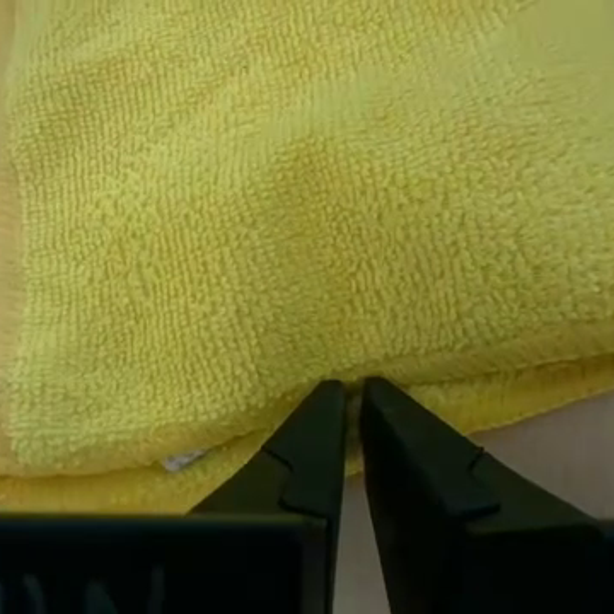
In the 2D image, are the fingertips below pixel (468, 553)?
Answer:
no
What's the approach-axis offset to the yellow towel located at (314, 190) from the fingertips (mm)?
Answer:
16
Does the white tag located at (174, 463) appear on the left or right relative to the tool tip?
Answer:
left
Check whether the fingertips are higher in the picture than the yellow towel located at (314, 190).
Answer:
no
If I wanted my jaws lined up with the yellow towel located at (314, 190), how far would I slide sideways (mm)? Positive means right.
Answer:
-9
